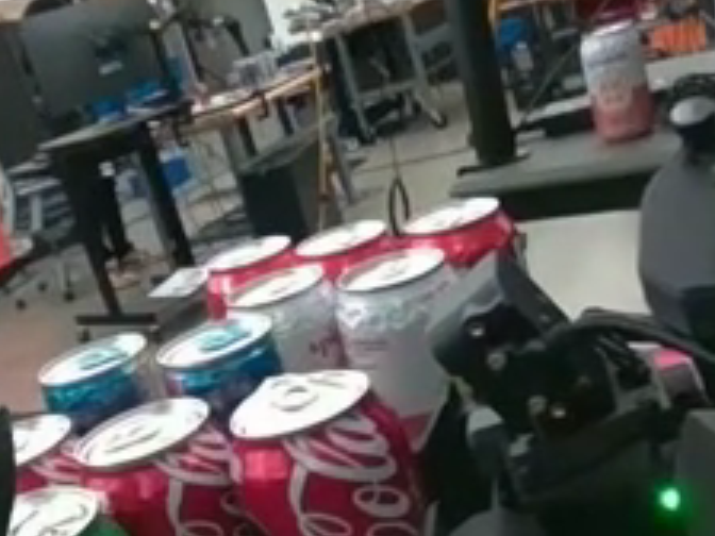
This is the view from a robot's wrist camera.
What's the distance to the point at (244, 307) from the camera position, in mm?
Approximately 517 millimetres.

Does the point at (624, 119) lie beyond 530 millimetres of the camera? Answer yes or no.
yes

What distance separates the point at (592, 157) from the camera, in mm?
Roughly 1171 millimetres.

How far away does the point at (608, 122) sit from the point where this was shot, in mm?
Somewhere near 1204 millimetres.

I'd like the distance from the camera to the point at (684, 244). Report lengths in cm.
Close to 29.4 centimetres.

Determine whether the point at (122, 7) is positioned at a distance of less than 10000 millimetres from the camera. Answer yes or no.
yes

